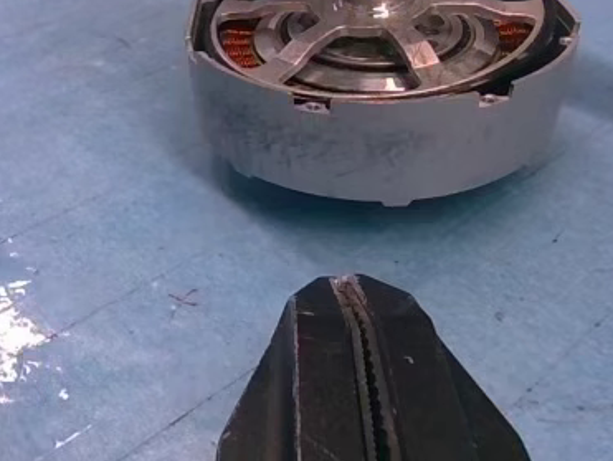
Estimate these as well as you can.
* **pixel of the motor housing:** (382, 141)
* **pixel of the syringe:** not found
